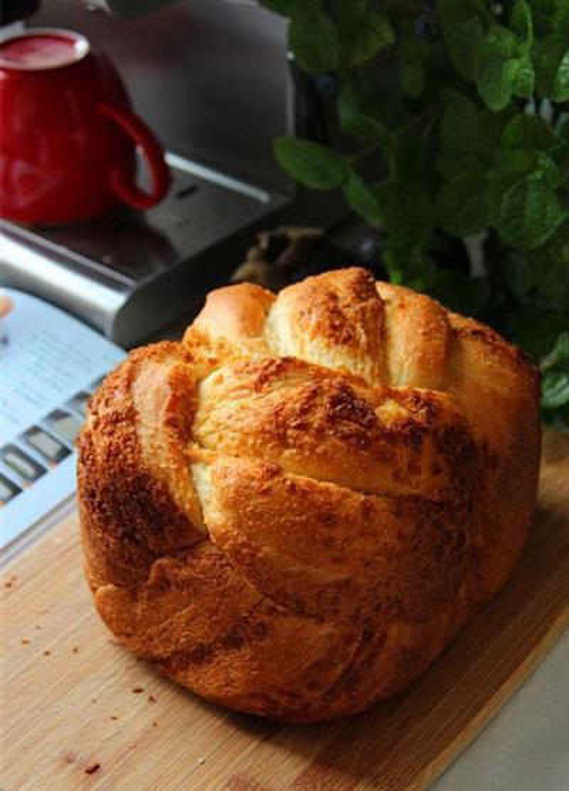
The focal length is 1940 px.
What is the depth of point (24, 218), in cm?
102.1
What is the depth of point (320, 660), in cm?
75.2
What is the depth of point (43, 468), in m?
0.894
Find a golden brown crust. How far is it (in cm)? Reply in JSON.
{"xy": [309, 491], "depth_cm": 73.5}
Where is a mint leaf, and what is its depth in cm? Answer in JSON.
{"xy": [310, 162], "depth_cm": 92.7}
